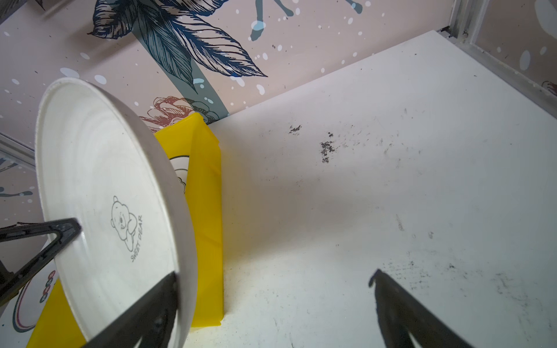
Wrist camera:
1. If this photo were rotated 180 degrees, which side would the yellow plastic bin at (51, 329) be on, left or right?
right
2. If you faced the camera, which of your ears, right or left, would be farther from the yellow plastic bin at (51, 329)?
left
